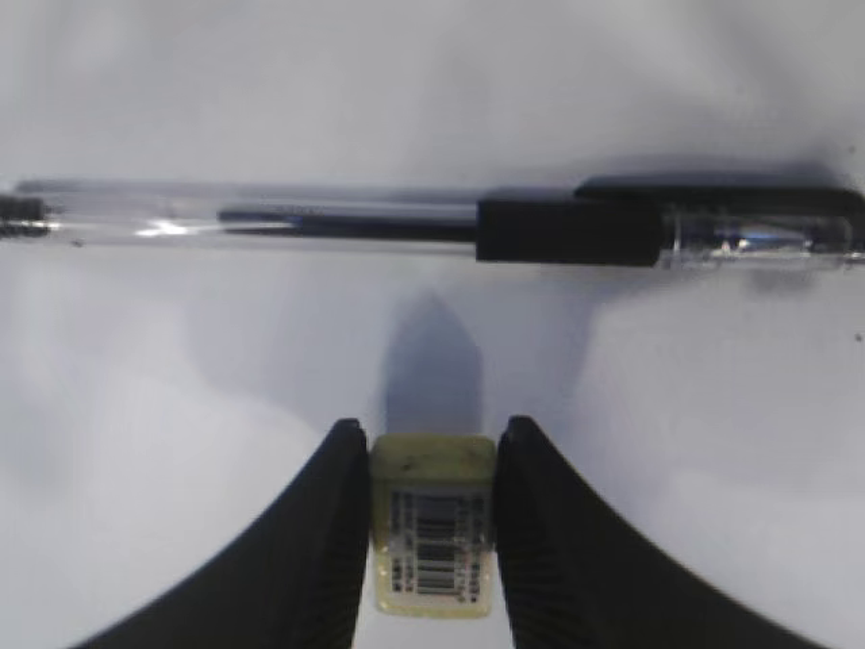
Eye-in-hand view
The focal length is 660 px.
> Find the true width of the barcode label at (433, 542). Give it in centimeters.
about 1.7 centimetres
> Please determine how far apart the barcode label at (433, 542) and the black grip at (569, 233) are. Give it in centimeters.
about 5.7 centimetres
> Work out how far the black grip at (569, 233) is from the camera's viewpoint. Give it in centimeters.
about 10.8 centimetres
